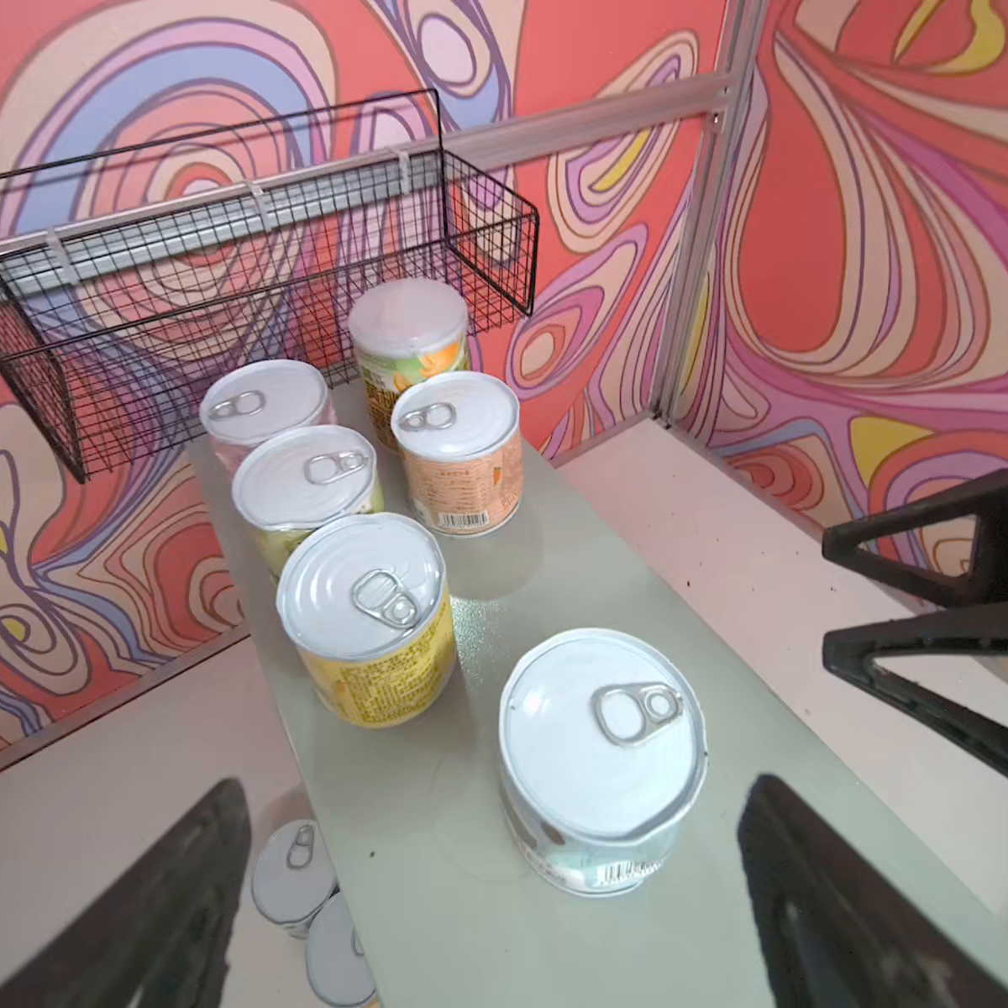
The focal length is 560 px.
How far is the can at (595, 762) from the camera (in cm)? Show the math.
True span ≈ 7.2 cm
Edges: (501, 762), (706, 762)
Span in pixels = 706 - 501 = 205 px
Distance = focal length × true span / span in pixels = 560 × 7.2 / 205 = 19.7 cm
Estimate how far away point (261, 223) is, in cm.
47.4
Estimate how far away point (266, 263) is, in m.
0.543
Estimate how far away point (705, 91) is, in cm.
67.8
